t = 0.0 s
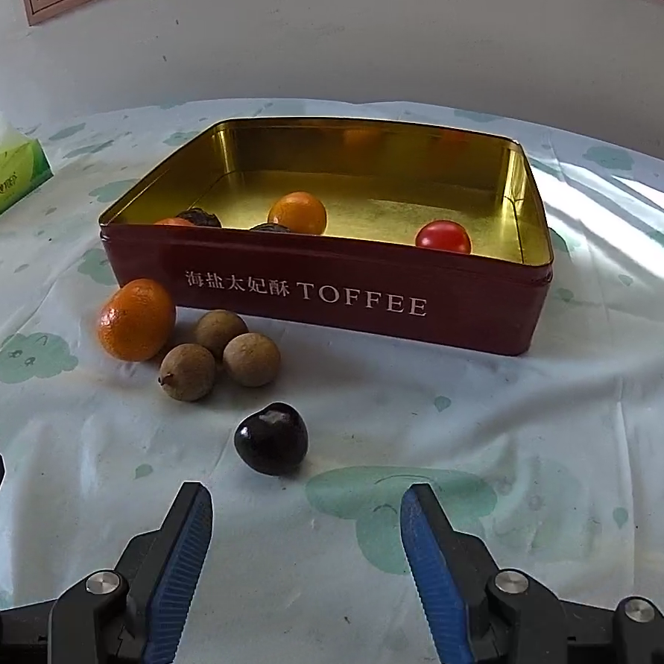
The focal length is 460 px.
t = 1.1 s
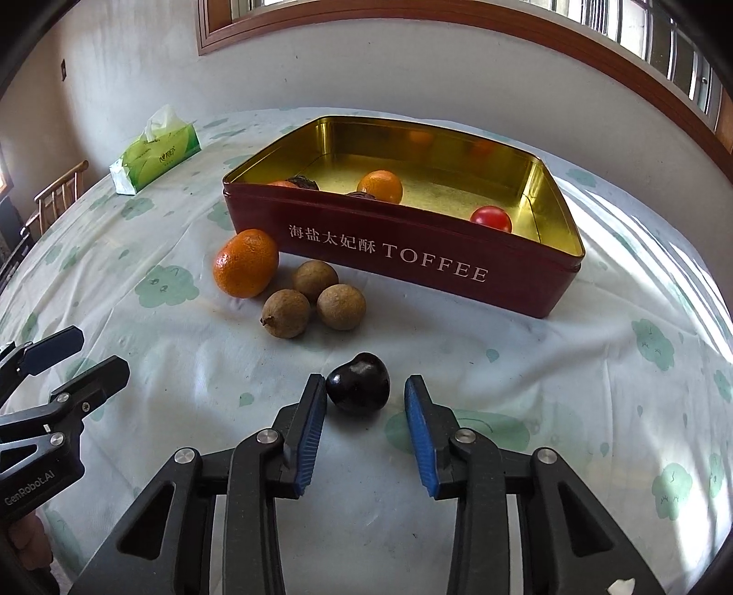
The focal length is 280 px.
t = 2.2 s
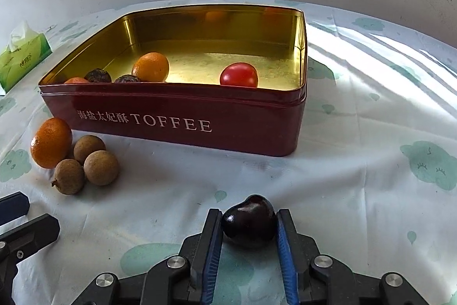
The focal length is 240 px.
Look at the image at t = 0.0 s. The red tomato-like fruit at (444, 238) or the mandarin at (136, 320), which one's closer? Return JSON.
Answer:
{"value": "mandarin"}
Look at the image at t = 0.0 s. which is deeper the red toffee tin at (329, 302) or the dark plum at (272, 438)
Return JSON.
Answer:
{"value": "red toffee tin"}
